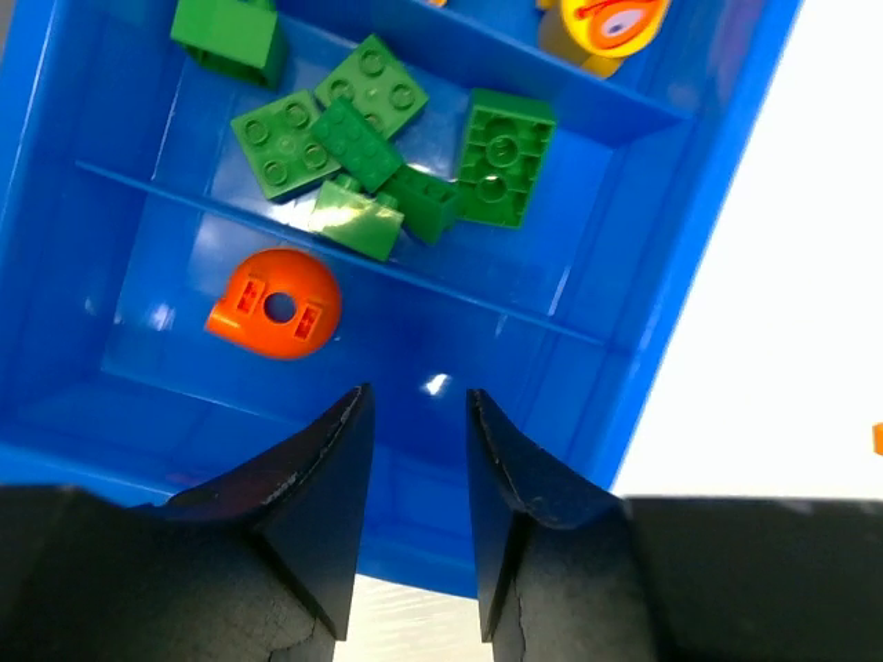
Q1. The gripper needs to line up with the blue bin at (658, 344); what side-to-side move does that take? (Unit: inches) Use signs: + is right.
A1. 3

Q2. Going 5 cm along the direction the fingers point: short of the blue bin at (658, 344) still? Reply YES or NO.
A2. NO

